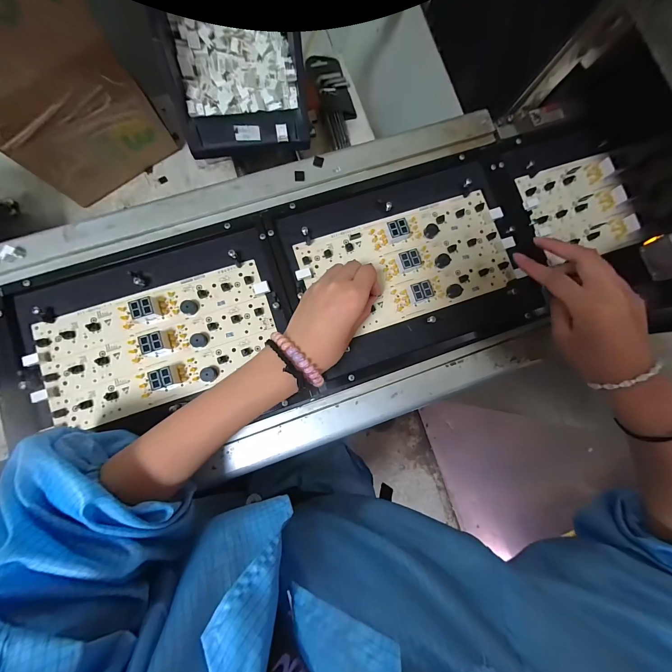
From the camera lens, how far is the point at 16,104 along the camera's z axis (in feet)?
0.999

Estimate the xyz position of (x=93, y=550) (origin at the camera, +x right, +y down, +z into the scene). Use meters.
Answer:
(-0.162, 0.144, 0.190)

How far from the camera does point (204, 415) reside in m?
0.246

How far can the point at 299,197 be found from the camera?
14.00 inches

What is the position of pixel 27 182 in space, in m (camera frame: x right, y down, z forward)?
(-0.497, -0.248, 0.458)

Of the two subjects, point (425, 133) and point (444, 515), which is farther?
point (444, 515)

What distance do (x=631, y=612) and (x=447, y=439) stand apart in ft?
3.122

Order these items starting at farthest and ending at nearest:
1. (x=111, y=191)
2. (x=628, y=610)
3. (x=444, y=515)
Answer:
(x=444, y=515) > (x=111, y=191) > (x=628, y=610)

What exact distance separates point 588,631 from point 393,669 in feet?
0.570

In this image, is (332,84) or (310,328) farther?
(332,84)

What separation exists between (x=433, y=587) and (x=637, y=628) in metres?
0.148

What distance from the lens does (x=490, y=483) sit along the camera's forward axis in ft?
3.634

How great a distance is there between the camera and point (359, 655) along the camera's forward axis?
5.97 inches

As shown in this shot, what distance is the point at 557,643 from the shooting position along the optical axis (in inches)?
7.69

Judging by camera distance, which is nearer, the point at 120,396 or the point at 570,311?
the point at 570,311

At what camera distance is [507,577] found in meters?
0.239

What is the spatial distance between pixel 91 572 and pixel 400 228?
0.402 metres

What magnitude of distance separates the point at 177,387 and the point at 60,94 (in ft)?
1.168

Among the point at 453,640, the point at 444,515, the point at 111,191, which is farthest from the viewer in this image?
the point at 444,515

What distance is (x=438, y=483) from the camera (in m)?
1.071

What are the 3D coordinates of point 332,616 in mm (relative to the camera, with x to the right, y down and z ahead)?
(-2, 168, 170)

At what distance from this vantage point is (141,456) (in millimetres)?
229

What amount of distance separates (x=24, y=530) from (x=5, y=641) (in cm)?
5.4
